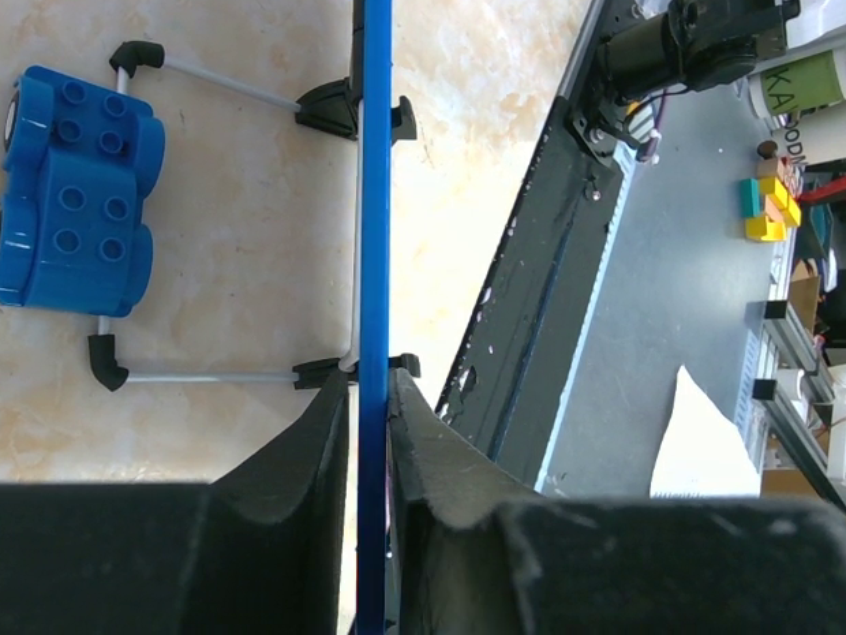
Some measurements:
<question>Okay, and how long is the blue toy brick car near <71, 245> in inches?</question>
<answer>3.6 inches</answer>
